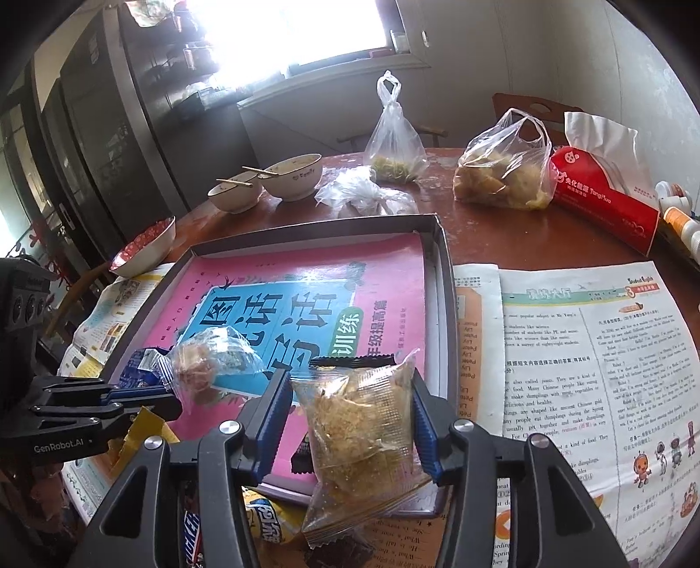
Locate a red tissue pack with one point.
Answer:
(604, 192)

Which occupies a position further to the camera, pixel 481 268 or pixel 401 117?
pixel 401 117

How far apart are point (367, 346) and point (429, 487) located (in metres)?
0.103

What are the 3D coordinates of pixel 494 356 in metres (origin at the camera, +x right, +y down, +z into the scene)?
(0.098, 0.034, 0.158)

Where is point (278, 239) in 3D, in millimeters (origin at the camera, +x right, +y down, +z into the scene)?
(-74, -72, 278)

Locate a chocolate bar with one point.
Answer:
(190, 542)

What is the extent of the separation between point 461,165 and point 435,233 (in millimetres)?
156

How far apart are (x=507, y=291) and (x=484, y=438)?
0.164 metres

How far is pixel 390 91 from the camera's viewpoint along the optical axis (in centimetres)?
31.9

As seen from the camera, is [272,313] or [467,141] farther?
[467,141]

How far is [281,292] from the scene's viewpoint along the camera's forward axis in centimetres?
23.8

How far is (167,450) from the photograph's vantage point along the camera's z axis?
6.1cm

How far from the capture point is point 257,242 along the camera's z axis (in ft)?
0.937

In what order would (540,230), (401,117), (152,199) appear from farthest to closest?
(152,199)
(401,117)
(540,230)

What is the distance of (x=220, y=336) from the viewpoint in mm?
178

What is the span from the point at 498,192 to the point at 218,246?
1.149 feet

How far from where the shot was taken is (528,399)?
13.3cm

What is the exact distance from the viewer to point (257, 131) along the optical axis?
1.090m

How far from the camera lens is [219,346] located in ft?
0.562
